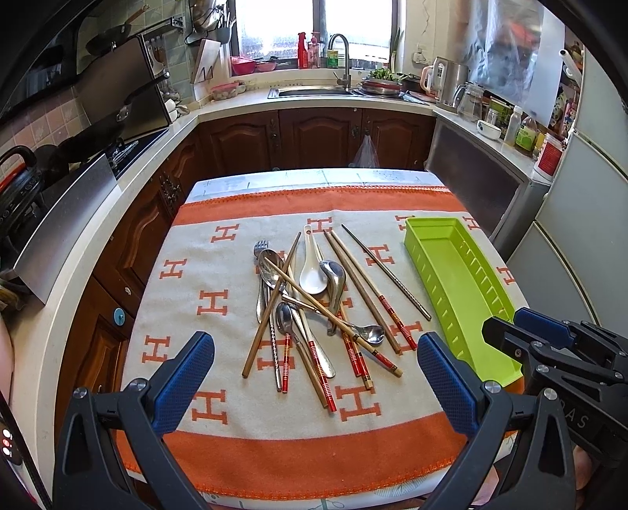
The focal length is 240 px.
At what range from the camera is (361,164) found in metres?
1.05

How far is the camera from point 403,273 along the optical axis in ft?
1.18

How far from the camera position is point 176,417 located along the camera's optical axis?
0.220ft

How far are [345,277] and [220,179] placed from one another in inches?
17.30

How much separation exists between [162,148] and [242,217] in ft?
1.30

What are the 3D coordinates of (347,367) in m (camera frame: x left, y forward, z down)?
(-0.042, 0.268, 0.121)

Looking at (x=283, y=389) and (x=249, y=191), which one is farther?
(x=249, y=191)

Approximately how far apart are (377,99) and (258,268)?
96.9 cm

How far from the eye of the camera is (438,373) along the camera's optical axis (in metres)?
0.09

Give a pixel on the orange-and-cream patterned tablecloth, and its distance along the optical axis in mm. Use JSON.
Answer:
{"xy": [235, 450], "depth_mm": 198}

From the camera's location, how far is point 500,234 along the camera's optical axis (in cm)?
64.8

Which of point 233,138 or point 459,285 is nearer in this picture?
point 459,285

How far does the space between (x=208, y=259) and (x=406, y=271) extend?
0.33 metres

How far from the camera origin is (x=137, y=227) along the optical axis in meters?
0.47

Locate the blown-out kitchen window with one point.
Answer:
(314, 28)

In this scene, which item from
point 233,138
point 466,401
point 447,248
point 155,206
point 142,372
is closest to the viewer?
point 466,401

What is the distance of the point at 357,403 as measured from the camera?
238 mm

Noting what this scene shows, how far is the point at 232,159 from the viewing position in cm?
98.2

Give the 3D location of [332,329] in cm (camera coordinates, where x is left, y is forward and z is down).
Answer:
(-2.5, 29.9, 8.0)

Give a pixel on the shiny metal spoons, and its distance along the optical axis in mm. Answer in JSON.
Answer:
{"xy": [371, 334], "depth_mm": 286}
